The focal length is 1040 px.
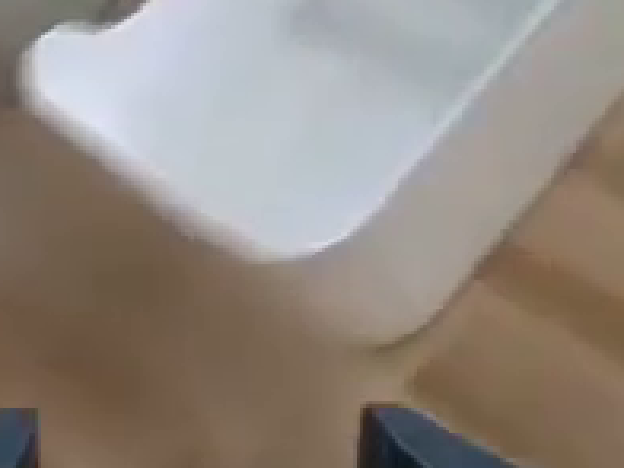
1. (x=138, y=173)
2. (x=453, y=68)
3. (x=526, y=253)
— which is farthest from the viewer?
(x=453, y=68)

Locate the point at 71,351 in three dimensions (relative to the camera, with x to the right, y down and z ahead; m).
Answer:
(-0.089, 0.044, 0.372)

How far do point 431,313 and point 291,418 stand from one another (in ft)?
0.180

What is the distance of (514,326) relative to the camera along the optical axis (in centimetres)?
32.8

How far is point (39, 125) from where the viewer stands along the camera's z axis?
0.432 m

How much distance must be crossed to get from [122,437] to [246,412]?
1.78 inches

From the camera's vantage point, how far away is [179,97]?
39.0cm

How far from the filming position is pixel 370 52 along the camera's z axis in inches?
15.46

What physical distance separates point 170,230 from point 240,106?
0.055 m

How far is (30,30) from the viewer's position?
0.421 meters

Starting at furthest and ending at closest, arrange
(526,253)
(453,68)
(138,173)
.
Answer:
(453,68) → (526,253) → (138,173)

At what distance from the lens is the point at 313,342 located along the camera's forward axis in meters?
0.345

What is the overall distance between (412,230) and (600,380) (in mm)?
75

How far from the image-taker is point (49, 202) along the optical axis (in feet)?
1.346

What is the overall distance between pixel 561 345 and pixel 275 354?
3.49 inches

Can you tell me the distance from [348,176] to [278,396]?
0.268 ft

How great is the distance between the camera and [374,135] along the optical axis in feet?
1.230

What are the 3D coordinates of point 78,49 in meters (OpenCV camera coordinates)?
(-0.079, -0.063, 0.344)

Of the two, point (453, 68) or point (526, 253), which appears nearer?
point (526, 253)

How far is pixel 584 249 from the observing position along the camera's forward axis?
33.3 cm

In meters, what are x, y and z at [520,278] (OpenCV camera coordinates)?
(0.062, 0.014, 0.335)

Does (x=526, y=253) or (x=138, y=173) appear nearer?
(x=138, y=173)
